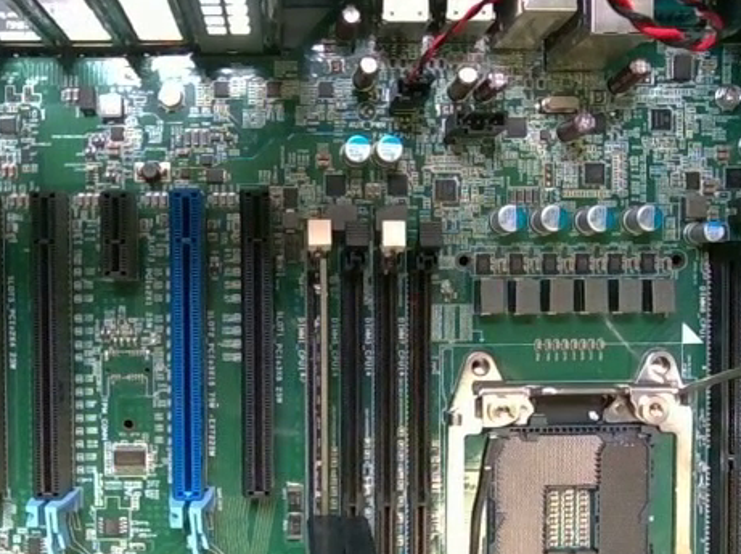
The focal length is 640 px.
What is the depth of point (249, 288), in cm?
18.9
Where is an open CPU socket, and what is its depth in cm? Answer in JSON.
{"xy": [573, 509], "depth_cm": 19.3}
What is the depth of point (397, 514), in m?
0.19
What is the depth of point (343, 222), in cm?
18.9
